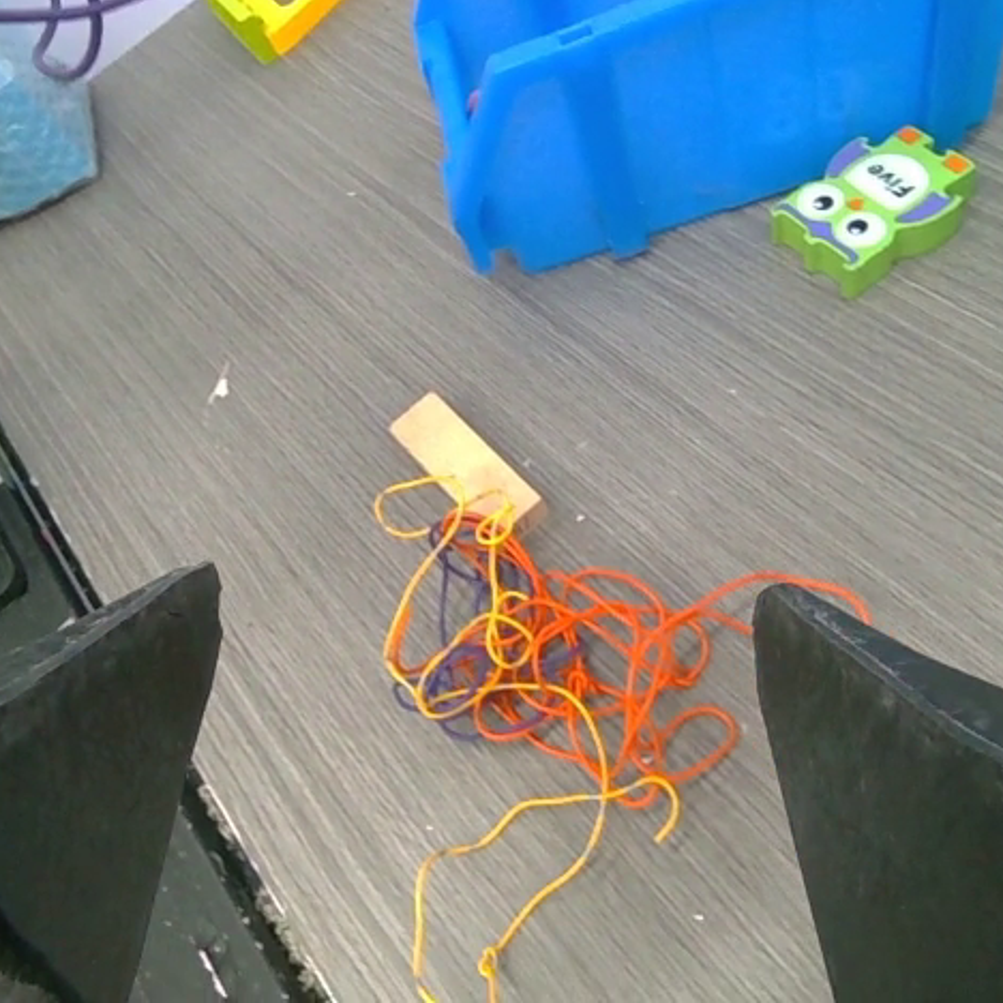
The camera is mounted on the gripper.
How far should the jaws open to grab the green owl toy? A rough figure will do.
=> approx. 7 cm
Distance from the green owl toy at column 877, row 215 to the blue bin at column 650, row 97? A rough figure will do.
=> approx. 10 cm
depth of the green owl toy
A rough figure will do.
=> approx. 36 cm
